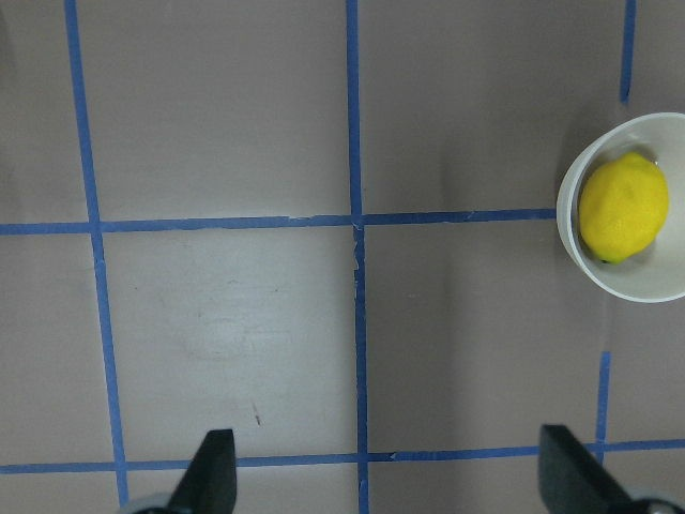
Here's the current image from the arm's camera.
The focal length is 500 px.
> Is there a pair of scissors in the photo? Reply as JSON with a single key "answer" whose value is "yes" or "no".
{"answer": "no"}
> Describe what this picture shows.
A white bowl holding a rounded yellow object sits at the right of a grey surface marked with a grid of blue lines, with two dark gripper fingers at the bottom edge.
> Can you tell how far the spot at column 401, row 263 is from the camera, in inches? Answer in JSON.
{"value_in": 18.3}
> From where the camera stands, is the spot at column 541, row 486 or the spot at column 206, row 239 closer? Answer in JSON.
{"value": "spot at column 541, row 486"}
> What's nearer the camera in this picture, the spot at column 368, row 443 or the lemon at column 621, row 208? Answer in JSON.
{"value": "lemon at column 621, row 208"}
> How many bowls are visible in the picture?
One bowl
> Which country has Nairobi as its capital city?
Nairobi is the capital of Kenya.
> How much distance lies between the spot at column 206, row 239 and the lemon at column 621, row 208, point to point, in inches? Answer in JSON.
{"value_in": 14.1}
